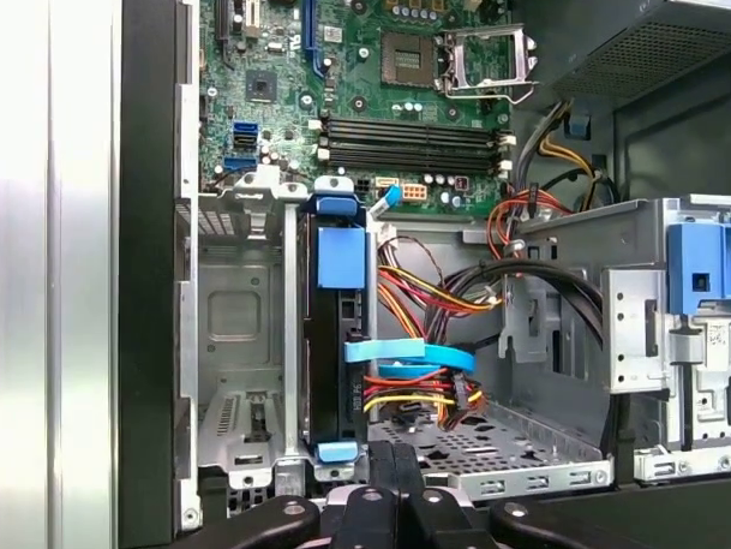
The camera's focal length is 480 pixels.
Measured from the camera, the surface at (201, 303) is 33.7 cm away.
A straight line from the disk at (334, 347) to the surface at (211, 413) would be 11.6 cm long.
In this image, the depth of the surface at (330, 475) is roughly 20.0 cm.
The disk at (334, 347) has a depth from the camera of 20.8 cm.
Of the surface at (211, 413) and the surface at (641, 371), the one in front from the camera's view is the surface at (641, 371).
